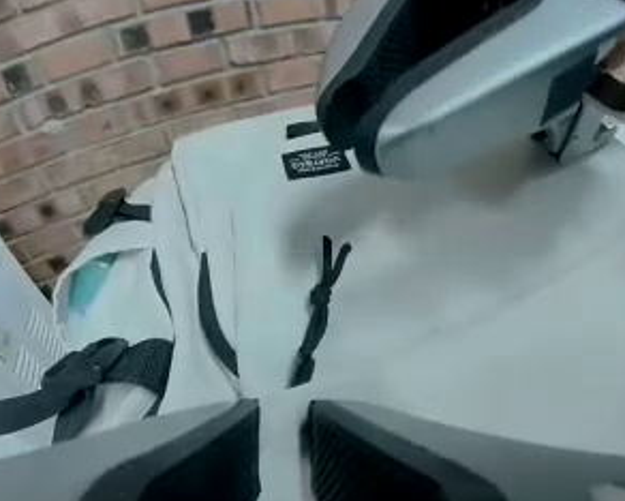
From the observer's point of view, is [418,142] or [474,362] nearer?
[418,142]

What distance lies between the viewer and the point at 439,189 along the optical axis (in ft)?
0.658

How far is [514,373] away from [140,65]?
598mm

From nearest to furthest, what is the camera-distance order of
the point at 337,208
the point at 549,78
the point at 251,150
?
the point at 549,78, the point at 337,208, the point at 251,150

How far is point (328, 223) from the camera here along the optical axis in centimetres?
19.1

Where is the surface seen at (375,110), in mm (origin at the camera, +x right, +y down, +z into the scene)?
(18, -39, 86)

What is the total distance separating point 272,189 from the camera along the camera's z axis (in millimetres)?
213

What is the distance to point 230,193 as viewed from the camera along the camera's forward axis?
212 millimetres

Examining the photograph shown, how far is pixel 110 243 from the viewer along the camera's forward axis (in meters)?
0.180

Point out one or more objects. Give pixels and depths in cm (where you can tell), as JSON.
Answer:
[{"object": "bag", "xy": [574, 283], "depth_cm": 15.7}, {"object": "black zip pull cord", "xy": [322, 287]}]

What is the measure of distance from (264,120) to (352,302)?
0.696 ft

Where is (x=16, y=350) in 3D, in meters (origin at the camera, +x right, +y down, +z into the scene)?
(-0.430, 0.150, 0.350)

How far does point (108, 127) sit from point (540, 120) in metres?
0.593

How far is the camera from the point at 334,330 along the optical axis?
0.494 feet

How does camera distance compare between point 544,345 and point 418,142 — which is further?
point 544,345

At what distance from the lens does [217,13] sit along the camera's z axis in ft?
1.445

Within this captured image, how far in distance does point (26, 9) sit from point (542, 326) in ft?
2.236

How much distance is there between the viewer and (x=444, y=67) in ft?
0.266
